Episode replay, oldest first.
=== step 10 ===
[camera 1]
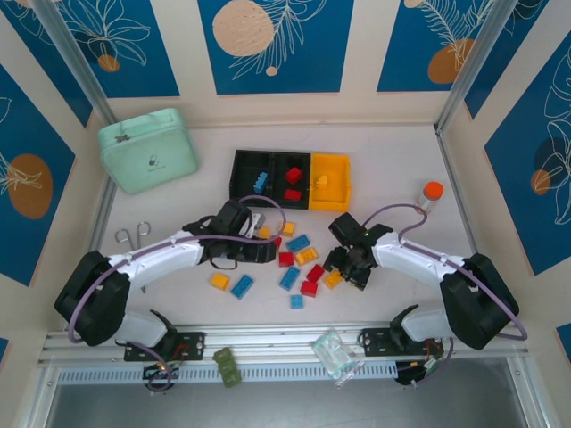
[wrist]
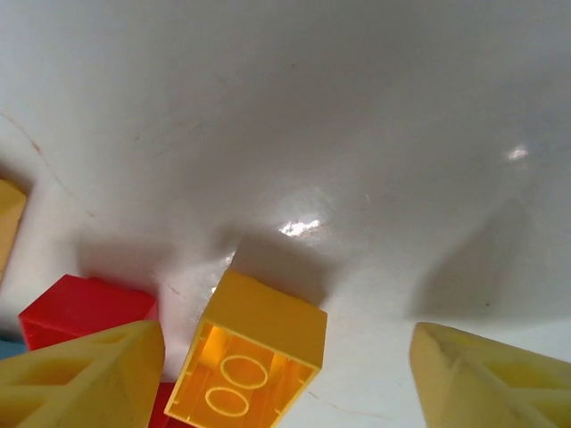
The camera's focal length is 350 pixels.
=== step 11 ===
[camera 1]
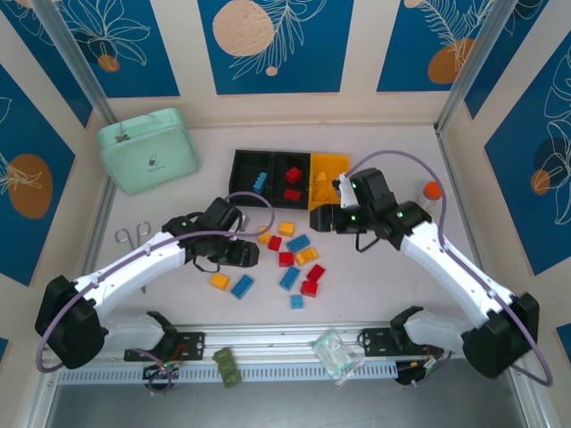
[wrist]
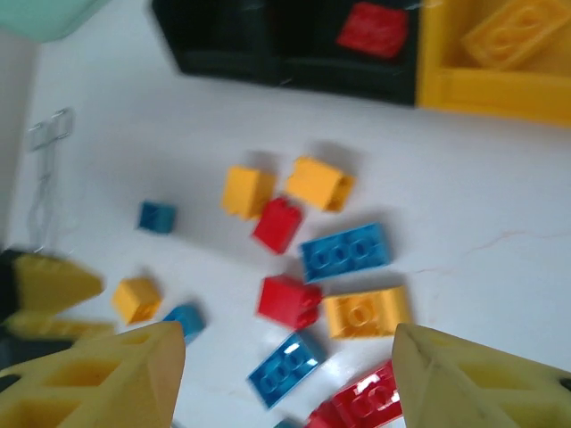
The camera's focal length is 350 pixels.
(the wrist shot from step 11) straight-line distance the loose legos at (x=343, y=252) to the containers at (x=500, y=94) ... 14.1 cm
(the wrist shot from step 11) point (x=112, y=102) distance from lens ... 46.0 cm
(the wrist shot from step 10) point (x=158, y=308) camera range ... 11.9 cm
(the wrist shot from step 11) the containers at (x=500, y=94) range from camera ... 20.0 cm
